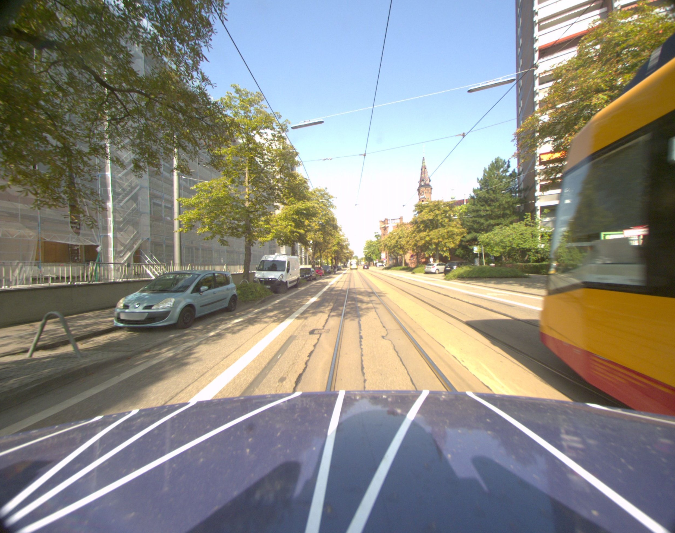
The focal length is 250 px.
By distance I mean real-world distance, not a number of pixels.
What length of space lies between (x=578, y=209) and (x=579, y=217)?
18.3ft

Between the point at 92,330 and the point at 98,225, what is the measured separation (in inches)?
551

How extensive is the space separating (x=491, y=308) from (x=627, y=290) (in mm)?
4164

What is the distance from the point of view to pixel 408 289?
1473cm

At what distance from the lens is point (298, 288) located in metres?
19.1

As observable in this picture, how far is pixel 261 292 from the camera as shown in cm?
1239

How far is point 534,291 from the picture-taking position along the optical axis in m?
12.2

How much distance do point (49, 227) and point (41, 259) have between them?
324 cm

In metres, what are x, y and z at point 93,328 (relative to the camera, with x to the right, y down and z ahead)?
(-6.84, 1.74, 7.10)

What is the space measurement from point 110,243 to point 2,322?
1547cm

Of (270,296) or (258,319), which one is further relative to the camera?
(270,296)

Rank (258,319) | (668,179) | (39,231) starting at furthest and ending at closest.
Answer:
(39,231), (258,319), (668,179)

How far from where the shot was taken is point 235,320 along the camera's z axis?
8.45 metres

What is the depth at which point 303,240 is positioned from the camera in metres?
23.8

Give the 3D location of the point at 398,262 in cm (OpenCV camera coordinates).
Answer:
(1891, -127, 7531)

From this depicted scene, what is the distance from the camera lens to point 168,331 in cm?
629

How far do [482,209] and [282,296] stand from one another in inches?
1169

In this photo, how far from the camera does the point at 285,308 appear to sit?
1021cm

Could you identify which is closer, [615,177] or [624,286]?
[624,286]

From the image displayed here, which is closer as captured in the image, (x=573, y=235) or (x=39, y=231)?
(x=39, y=231)

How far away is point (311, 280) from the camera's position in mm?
25771

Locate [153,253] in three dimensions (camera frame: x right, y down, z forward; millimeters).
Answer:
(-15347, -1044, 20971)

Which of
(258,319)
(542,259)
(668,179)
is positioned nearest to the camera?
(668,179)
